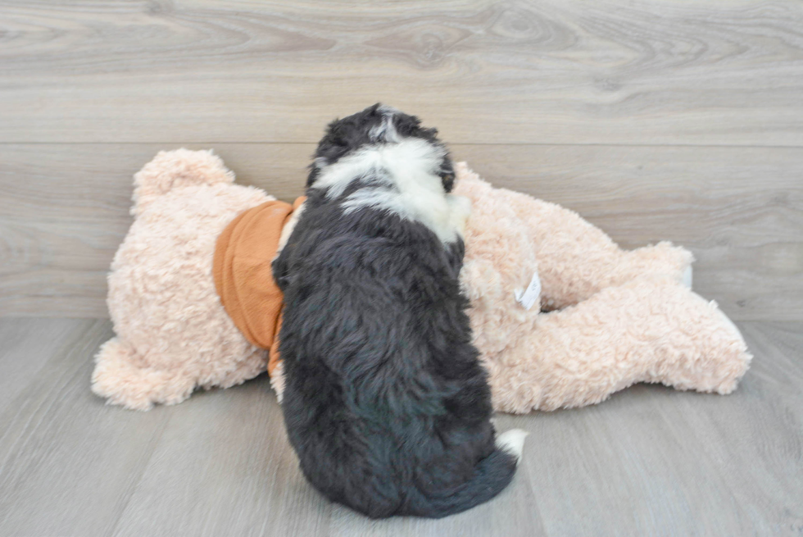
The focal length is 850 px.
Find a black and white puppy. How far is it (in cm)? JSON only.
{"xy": [384, 330], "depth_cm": 53.8}
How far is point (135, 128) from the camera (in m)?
0.752
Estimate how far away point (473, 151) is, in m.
0.761
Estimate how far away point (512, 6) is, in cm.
71.5
